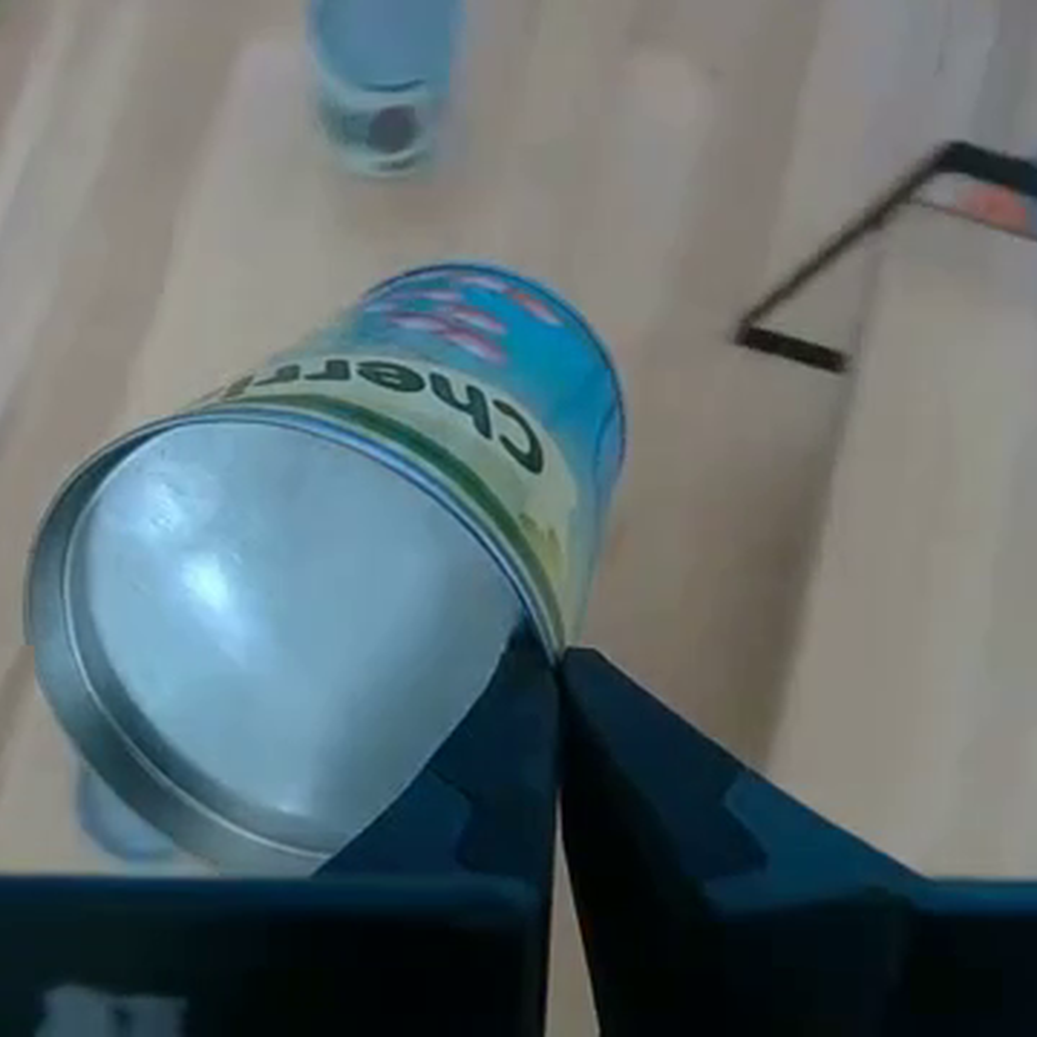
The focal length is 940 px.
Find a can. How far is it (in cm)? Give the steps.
Pixel: (381, 41)
Edge pixels: (318, 87), (447, 87)
Apparent size = 447 - 318 = 129 px
True size ≈ 5.6 cm
Distance from the camera = focal length * true size / apparent size = 940 * 5.6 / 129 = 40.8 cm
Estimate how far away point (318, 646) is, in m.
0.123
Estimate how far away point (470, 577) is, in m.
0.115
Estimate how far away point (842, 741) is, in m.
0.298
